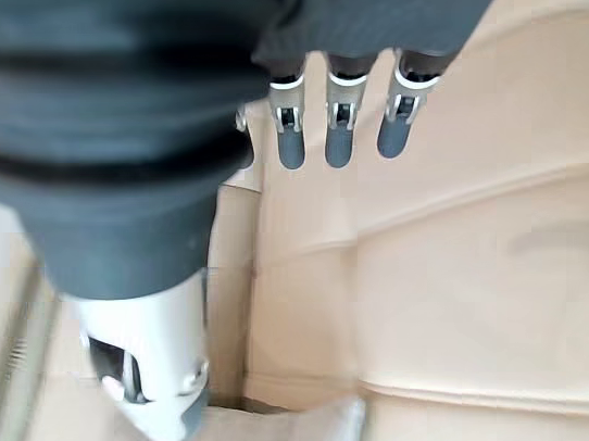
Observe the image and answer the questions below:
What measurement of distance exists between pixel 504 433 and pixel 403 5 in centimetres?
38.2

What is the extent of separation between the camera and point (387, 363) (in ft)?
1.411

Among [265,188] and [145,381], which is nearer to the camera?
[145,381]

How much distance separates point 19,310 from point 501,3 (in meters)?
0.872

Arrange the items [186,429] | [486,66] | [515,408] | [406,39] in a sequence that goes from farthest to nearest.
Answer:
[486,66]
[515,408]
[186,429]
[406,39]

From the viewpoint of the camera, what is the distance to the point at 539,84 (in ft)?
1.247

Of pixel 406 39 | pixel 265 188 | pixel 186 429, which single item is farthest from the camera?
pixel 265 188

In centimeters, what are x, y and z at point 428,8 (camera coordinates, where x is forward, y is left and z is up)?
(7.1, -2.6, 4.2)

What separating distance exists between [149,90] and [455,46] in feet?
0.244

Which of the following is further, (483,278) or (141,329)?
(483,278)

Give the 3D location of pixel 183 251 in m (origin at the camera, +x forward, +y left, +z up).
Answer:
(0.065, 0.021, -0.006)

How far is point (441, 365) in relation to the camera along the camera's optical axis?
377 mm

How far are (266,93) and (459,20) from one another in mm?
44

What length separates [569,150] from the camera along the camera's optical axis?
13.70 inches

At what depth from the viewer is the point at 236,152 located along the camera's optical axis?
0.070m

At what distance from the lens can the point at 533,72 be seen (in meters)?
0.387

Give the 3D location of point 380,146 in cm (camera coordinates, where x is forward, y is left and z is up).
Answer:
(17.7, -4.3, 3.7)

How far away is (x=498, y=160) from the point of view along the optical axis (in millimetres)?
386

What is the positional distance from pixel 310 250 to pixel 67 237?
0.588m

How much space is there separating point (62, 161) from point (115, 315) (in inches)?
1.26

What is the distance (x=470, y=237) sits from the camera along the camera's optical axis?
0.388 m

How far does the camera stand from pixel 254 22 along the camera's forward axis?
2.27 inches

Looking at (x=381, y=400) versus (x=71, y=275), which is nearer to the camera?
(x=71, y=275)
